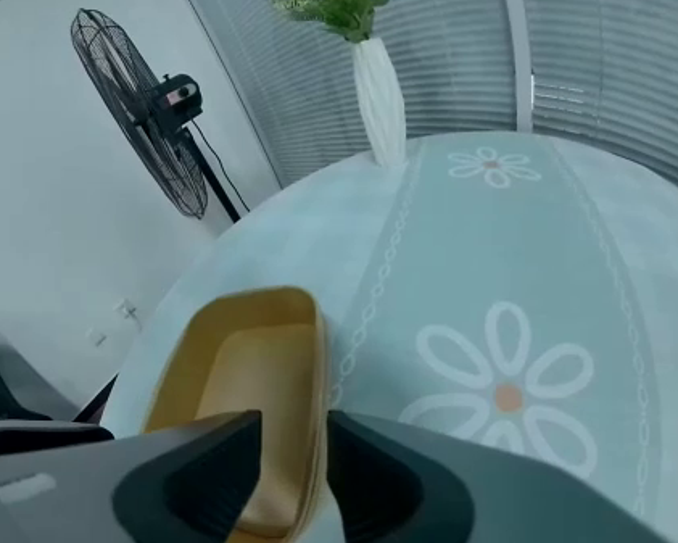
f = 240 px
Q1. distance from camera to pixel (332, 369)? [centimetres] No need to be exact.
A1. ~19 cm

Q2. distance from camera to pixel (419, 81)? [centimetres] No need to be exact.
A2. ~55 cm

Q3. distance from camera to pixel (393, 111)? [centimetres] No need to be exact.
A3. ~37 cm

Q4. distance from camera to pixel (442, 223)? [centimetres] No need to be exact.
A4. ~29 cm

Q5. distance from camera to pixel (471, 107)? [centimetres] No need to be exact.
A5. ~52 cm

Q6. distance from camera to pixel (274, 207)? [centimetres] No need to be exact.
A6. ~44 cm

